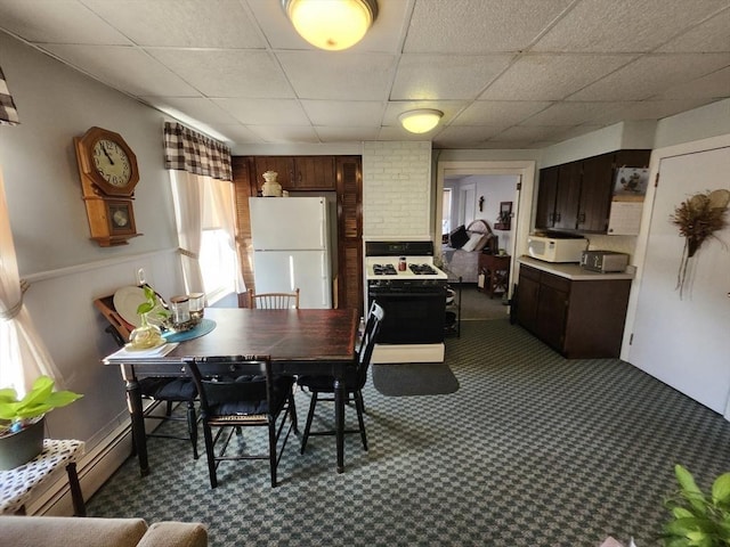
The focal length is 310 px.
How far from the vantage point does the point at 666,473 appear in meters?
1.79

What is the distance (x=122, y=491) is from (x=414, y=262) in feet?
10.3

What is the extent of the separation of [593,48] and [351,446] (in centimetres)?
259

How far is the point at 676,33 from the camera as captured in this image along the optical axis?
4.65ft

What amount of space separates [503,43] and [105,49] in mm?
1962

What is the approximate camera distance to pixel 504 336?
149 inches

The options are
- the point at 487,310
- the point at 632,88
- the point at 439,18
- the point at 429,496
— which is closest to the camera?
the point at 439,18

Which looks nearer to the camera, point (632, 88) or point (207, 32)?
point (207, 32)

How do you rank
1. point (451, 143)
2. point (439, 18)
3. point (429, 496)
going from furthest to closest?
point (451, 143), point (429, 496), point (439, 18)

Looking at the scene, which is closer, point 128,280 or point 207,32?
point 207,32

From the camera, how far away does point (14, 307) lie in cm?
139

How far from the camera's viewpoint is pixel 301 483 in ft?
5.77

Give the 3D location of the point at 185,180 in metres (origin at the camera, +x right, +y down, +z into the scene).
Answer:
(-1.60, -0.83, 2.79)

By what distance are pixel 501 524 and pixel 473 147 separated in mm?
3768

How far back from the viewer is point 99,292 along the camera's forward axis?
193 cm

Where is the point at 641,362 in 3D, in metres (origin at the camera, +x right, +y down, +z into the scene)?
(2.64, 0.85, 2.99)

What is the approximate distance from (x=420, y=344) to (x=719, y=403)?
225 centimetres

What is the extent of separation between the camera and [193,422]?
189 centimetres

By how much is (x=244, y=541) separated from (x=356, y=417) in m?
1.00

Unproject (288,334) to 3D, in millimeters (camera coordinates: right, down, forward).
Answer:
(-480, 381, 1955)

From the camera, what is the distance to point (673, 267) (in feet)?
8.74

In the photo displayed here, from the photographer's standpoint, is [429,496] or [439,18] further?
[429,496]

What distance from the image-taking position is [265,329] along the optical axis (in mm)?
2041
